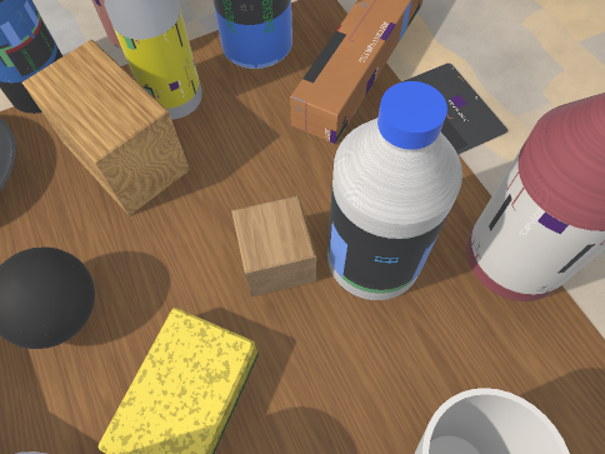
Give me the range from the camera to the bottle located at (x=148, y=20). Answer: 14.2 in
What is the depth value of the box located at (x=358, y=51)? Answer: 17.2 in
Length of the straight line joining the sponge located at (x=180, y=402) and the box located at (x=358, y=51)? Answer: 11.8 in
